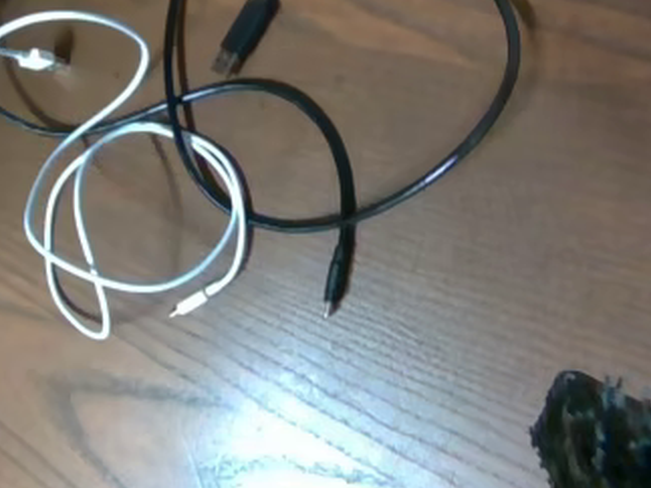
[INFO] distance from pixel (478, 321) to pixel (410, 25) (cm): 13.0
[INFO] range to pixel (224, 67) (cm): 31.6
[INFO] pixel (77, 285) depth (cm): 34.2
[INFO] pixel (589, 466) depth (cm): 9.4
